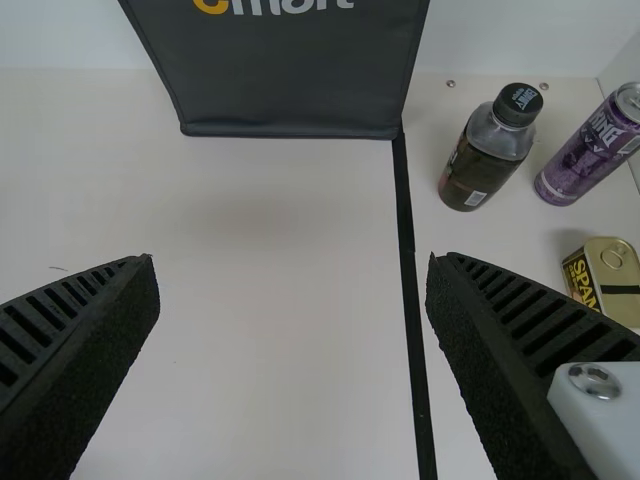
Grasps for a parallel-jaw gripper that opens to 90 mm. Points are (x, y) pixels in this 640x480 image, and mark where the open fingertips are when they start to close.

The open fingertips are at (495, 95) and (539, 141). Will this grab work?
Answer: Yes

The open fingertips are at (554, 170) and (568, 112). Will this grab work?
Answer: No

